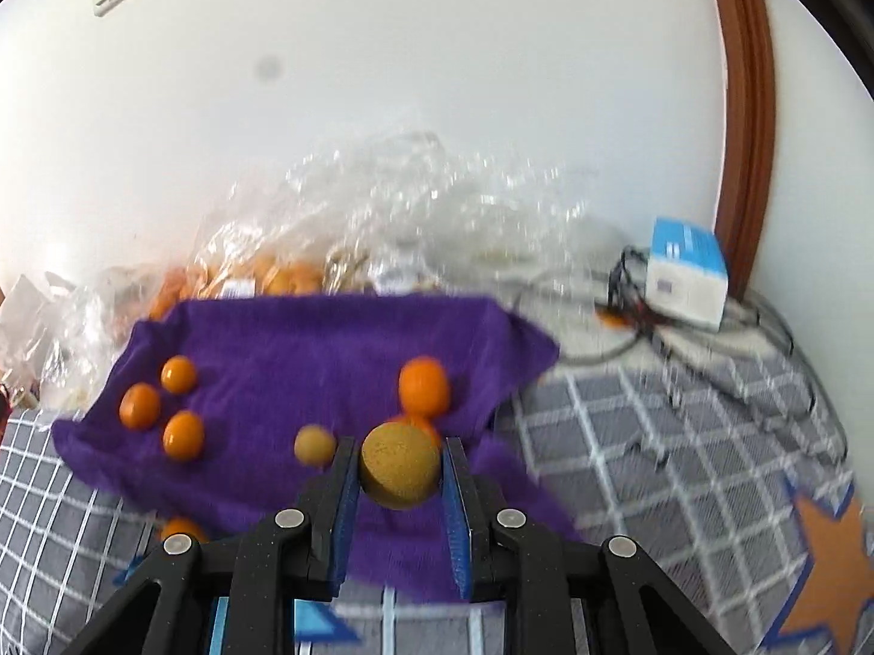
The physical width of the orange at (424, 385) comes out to 0.031m.
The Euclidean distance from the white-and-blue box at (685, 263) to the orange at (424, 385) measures 0.274m.
